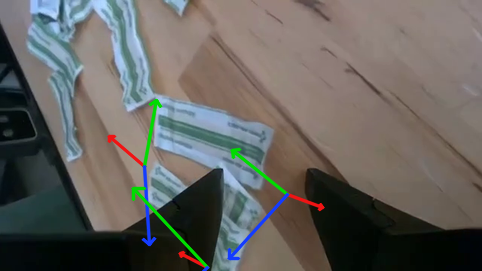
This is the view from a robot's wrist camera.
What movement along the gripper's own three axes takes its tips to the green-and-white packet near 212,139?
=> Shift 29 millimetres left, 5 millimetres up and 34 millimetres forward.
